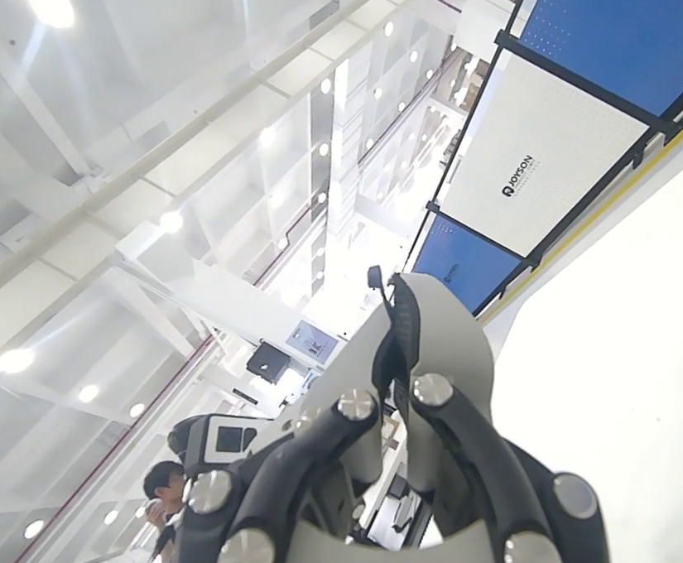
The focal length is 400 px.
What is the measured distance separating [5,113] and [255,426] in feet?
13.760

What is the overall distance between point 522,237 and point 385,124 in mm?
4279

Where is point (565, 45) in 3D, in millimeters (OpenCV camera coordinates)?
(1205, -1251, 1904)

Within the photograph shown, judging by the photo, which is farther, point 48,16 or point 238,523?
point 48,16

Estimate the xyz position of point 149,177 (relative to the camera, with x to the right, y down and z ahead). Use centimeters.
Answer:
(-186.3, -102.4, 418.7)

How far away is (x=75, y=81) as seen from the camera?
11.969 feet

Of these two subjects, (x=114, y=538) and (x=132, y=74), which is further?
(x=114, y=538)

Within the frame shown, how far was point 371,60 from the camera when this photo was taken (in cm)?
588.9

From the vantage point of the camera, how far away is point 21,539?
15.569ft

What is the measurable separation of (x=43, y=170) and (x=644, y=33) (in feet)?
14.834

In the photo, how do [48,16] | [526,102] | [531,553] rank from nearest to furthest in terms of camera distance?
[531,553] → [526,102] → [48,16]

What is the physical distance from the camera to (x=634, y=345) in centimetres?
28.0

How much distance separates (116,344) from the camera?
4.989 metres

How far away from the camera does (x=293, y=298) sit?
6.590 meters

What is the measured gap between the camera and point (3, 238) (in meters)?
3.676

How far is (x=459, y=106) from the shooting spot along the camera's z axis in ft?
20.473

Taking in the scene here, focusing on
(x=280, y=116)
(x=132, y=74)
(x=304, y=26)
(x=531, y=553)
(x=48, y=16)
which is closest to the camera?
(x=531, y=553)

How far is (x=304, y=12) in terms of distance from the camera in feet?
17.036

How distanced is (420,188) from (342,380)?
21.122 ft

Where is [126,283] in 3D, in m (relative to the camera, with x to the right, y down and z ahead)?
(-2.328, 0.049, 4.592)

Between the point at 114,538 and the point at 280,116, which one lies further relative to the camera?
the point at 114,538

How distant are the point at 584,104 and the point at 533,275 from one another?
1.258 m

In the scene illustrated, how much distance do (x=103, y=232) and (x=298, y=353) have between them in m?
2.202
